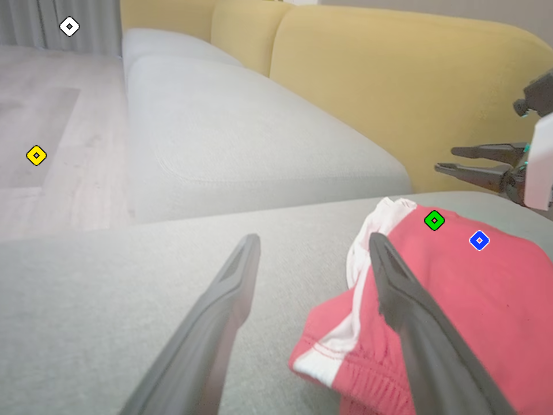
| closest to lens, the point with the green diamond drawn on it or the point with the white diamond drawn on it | the point with the green diamond drawn on it |
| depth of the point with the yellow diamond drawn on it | 1.1 m |
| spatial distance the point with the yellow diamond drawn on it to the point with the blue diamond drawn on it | 1.3 m |
